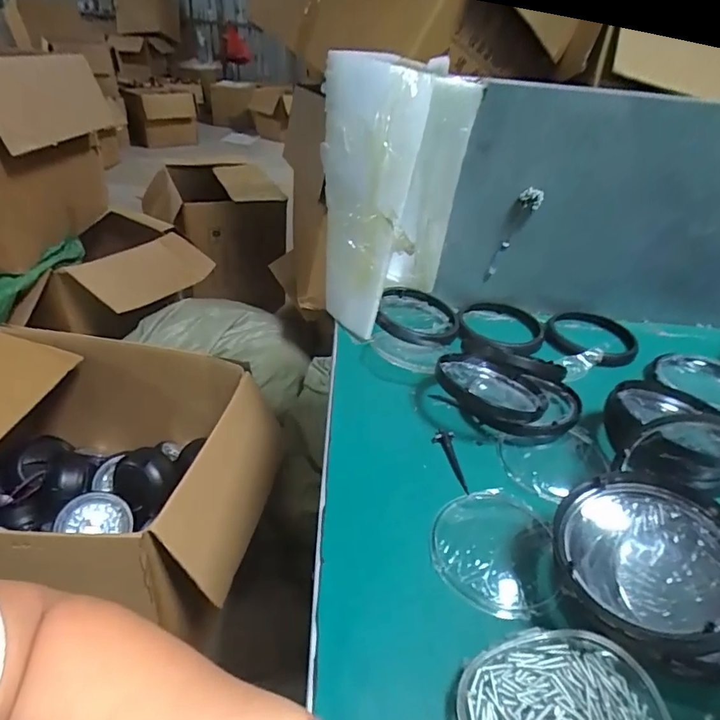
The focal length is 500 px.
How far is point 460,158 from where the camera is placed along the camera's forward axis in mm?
711

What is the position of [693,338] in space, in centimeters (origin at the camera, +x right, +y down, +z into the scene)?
(55.3, -3.5, 82.6)

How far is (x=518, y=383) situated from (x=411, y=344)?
0.16 metres

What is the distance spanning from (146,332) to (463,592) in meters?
1.27

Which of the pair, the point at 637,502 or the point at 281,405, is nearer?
the point at 637,502

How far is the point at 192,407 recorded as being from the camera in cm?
117.2

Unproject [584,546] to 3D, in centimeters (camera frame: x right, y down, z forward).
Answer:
(19.3, 16.0, 42.9)

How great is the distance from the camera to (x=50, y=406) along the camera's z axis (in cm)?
122.2

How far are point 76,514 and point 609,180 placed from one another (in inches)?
40.92

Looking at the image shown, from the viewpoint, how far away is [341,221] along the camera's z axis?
2.495 ft

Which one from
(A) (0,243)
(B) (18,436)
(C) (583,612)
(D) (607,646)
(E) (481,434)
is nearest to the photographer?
(D) (607,646)

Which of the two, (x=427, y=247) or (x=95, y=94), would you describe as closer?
(x=427, y=247)

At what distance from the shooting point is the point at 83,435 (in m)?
1.25

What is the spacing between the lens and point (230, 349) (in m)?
1.46

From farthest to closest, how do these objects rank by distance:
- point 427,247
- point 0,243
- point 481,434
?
point 0,243
point 427,247
point 481,434

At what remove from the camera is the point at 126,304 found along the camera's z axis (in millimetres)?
1632

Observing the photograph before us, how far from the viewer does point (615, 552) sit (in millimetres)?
423

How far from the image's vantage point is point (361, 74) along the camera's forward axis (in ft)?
2.11

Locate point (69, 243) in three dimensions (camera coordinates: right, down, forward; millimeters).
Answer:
(-896, -361, 1539)

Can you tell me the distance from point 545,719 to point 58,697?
11.95 inches

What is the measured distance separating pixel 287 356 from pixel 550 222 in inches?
36.80

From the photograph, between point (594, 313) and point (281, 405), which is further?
point (281, 405)

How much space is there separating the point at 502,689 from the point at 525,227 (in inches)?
24.23
